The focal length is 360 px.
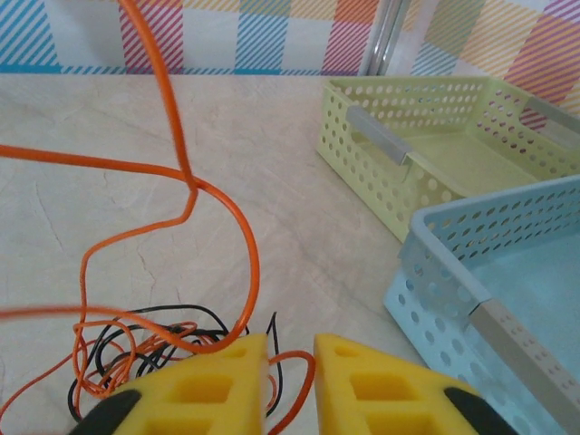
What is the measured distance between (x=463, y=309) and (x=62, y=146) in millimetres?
365

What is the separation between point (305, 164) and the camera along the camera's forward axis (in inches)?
15.42

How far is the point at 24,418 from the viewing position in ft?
0.569

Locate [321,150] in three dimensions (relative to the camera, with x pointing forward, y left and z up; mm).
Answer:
(401, -40, 76)

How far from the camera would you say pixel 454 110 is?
0.488 m

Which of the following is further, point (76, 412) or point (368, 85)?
point (368, 85)

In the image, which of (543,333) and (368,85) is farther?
(368,85)

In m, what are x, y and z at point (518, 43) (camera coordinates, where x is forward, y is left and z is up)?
(0.475, -0.314, 0.237)

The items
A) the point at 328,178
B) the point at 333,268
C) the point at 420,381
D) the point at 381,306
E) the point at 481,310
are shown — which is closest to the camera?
the point at 420,381

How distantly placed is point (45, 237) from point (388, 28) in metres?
0.656

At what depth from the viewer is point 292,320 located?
0.241m

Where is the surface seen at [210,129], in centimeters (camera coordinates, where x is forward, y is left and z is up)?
(41.4, 8.7, 10.4)

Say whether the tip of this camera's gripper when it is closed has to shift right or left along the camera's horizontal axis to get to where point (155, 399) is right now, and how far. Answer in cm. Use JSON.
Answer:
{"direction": "left", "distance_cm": 2.4}

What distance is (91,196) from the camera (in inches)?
11.72

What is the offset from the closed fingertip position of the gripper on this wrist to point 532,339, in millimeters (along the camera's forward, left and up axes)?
(63, -108, -18)

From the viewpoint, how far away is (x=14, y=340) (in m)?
0.200

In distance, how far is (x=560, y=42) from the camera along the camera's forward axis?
433 mm

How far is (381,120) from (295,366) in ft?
1.067

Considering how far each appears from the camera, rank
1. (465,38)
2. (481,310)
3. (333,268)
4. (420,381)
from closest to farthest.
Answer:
(420,381) → (481,310) → (333,268) → (465,38)

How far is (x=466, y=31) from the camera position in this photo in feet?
1.767

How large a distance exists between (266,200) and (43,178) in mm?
194

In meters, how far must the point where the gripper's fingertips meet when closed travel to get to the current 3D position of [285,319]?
0.151

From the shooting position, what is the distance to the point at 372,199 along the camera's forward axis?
1.107ft

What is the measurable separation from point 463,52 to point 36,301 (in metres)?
0.625

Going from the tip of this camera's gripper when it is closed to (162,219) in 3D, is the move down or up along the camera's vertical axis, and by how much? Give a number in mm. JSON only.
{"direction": "up", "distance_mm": 34}

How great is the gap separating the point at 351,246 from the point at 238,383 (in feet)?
0.813

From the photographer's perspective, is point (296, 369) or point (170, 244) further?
point (170, 244)
